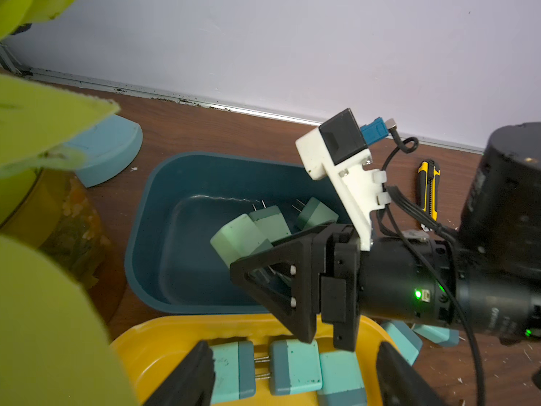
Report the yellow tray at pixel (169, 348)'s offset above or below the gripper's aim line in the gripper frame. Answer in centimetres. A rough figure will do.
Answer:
down by 12cm
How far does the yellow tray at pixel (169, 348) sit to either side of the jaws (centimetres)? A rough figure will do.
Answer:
left by 11cm
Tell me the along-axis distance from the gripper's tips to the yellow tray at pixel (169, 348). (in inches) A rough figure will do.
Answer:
3in
